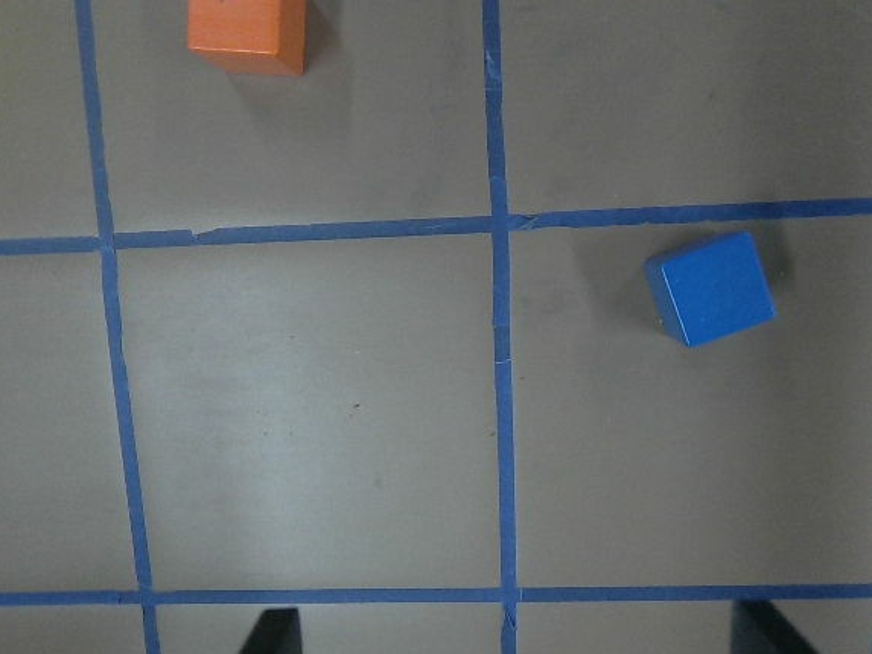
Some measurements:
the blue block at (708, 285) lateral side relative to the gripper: right
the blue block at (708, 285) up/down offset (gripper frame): 3.0 inches up
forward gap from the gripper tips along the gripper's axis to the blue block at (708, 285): 8.8 inches
